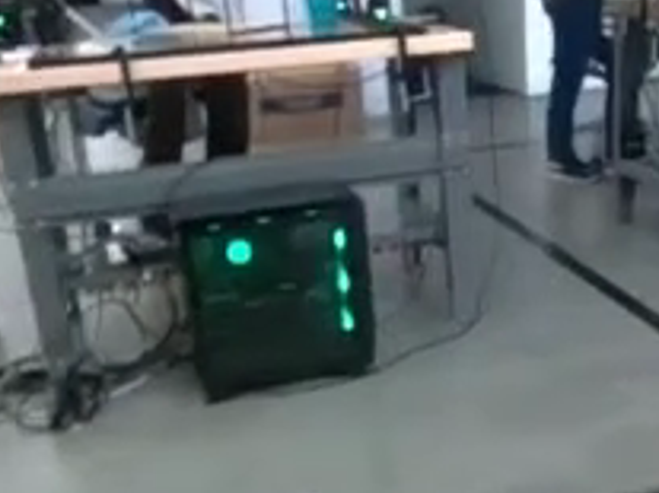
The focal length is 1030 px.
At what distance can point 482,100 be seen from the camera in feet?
18.093

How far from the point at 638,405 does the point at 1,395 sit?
1650mm

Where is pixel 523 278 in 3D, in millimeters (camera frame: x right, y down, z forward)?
(630, 104, 3283)

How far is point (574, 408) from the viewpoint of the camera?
93.62 inches

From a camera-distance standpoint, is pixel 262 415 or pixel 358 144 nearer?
pixel 262 415

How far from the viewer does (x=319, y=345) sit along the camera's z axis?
271.6 cm

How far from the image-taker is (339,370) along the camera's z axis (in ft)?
8.993

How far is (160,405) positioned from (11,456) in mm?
378

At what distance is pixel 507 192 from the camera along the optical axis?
14.105 feet

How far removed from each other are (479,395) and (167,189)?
3.048ft

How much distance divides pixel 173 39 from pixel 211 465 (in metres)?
1.172

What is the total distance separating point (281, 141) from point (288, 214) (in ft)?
2.100

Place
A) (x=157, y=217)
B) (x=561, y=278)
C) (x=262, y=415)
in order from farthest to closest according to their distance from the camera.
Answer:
(x=561, y=278) > (x=157, y=217) > (x=262, y=415)

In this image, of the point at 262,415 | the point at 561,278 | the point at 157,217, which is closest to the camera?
the point at 262,415

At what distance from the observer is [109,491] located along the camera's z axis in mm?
2274

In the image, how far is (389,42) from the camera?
2.720 metres

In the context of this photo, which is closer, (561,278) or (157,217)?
(157,217)

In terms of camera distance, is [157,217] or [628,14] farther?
[628,14]

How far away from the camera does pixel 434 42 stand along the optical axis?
9.051 ft

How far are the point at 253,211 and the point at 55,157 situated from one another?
0.539 metres

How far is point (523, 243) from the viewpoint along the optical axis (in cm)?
364.3

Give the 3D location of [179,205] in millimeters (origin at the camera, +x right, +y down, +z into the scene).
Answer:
(-358, -95, 2642)

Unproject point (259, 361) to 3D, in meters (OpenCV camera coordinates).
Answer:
(-0.173, 0.301, 2.699)
